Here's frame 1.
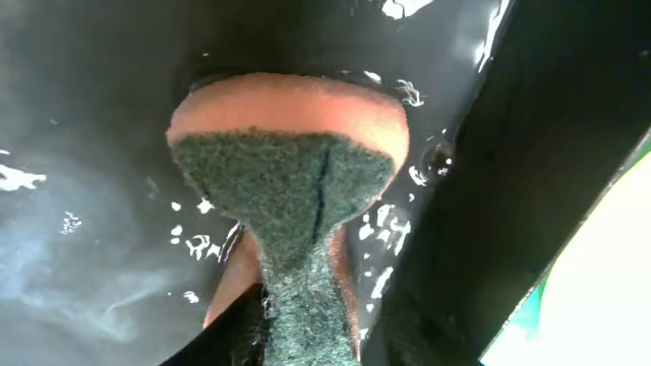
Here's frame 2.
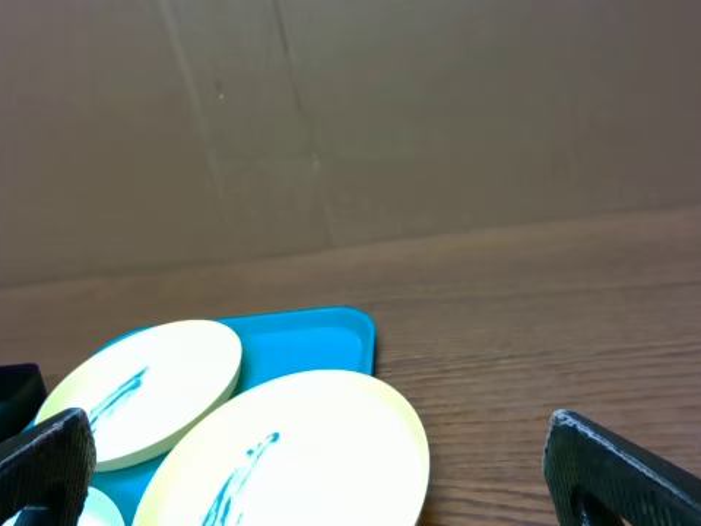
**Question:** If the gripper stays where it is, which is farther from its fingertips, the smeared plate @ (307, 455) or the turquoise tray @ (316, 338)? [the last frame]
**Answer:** the turquoise tray

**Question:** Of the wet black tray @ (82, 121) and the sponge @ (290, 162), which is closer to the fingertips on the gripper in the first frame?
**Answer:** the sponge

